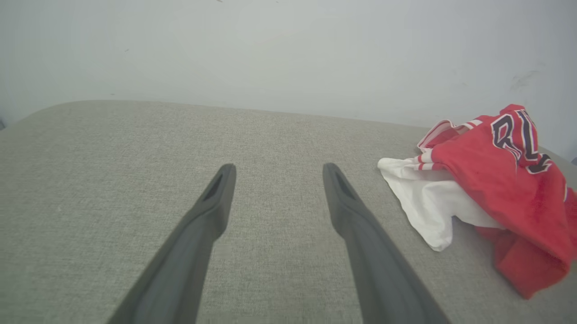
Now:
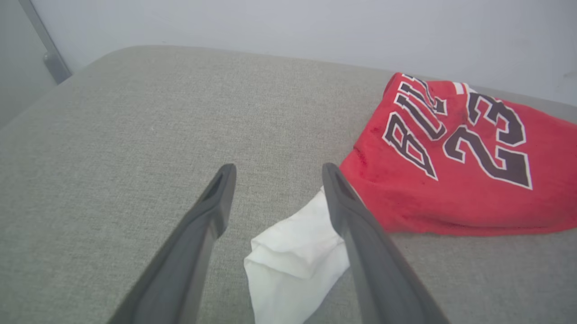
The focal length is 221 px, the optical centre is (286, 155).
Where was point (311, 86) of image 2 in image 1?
[262, 141]
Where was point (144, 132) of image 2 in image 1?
[48, 214]
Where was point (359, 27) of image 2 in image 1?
[312, 77]
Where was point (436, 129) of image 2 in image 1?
moved
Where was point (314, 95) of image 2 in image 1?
[265, 151]
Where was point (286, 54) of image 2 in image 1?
[243, 104]
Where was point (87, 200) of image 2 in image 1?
out of view
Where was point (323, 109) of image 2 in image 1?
[273, 168]
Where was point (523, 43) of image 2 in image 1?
[463, 85]
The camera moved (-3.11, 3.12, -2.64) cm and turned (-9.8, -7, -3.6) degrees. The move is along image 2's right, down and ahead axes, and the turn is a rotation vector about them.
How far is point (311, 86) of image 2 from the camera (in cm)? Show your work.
Same point in image 1: (262, 141)
Lens distortion: small
Without the rotation = (262, 141) rotated by (9.8, 7, 3.6) degrees = (291, 102)
Shift in x = 291 - 311 = -20 px
Pixels from centre = 291 - 286 = 5 px
Depth = (focal length * move right - pixels from centre * move ahead) / shift = (221 * (-3.11) - 5 * (-2.64)) / (-20) = (-687.31 - (-13.2)) / (-20) = -674.11 / (-20) = 33.7 cm
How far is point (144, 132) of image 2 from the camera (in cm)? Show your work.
Same point in image 1: (48, 214)
Lens distortion: too large to triangulate
Depth ≈ 23.5 cm
